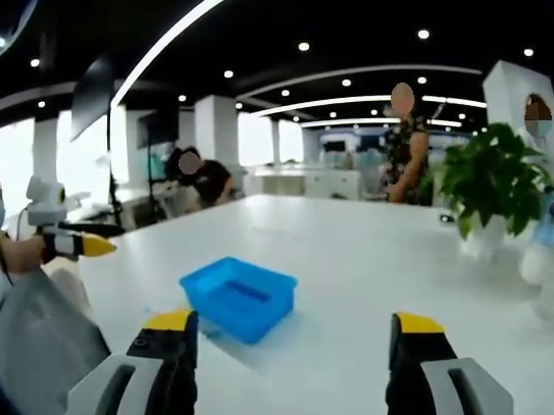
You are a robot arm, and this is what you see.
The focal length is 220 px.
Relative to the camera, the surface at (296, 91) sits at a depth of 4.31 metres.
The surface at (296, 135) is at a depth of 5.20 metres.
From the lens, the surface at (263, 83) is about 3.72 metres away.
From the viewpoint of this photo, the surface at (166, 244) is 0.63 metres away.
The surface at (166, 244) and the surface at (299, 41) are 3.04 metres apart.
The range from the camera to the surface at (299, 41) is 2.34 metres.
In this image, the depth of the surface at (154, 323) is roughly 0.11 metres.
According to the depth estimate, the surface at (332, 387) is 0.17 metres from the camera.
